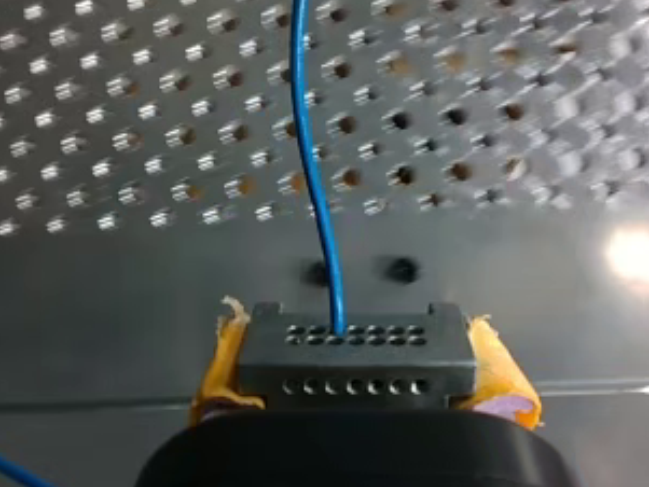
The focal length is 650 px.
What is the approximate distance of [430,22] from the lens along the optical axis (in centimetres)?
23.1

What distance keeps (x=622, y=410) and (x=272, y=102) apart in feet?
0.55

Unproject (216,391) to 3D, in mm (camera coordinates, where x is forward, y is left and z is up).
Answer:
(111, 18, -25)

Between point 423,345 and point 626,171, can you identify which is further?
point 626,171

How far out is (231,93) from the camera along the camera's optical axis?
0.24 meters

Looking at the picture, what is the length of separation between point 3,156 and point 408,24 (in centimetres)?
15.8

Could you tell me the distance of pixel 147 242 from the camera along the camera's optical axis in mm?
244

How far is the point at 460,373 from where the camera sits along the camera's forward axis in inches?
4.32

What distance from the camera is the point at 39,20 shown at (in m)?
0.25

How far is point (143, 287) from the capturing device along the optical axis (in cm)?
24.5

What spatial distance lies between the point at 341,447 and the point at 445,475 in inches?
0.48

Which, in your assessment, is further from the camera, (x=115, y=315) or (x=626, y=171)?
(x=115, y=315)

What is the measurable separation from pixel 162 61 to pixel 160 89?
1.0cm

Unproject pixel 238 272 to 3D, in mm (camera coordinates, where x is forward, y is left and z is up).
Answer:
(241, 32, -11)

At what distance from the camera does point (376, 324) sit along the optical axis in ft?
0.40

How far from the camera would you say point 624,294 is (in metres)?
0.23

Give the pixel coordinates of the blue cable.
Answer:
(313, 162)

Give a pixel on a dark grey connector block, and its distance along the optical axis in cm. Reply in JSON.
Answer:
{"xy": [356, 343], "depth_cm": 11.7}

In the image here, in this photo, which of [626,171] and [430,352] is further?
[626,171]
